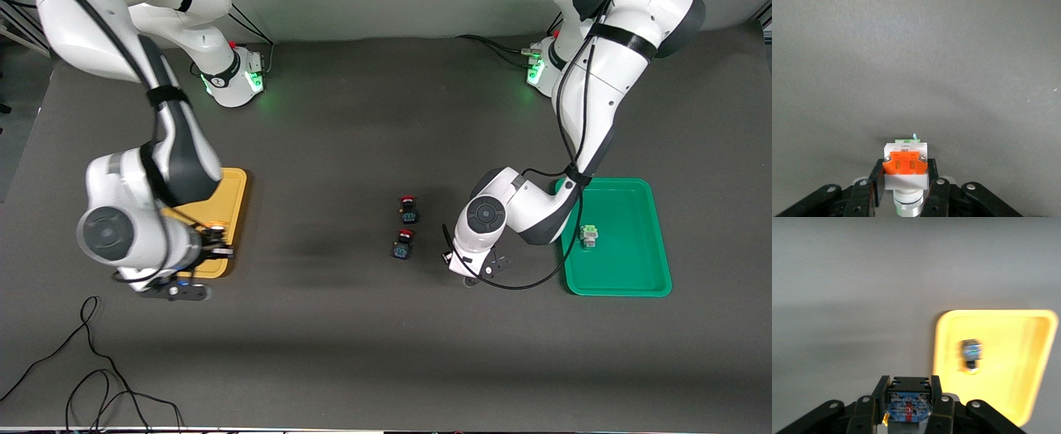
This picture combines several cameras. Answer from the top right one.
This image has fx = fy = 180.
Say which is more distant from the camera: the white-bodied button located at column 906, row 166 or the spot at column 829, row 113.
The spot at column 829, row 113 sits farther back.
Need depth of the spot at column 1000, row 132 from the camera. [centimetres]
16.7cm from the camera.
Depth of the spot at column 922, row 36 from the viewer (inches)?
Its depth is about 6.1in.
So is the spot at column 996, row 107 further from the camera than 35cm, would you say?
nope
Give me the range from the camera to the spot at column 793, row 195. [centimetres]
Roughly 19.0cm.
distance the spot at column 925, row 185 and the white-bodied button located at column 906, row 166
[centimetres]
My estimate is 2.3cm.
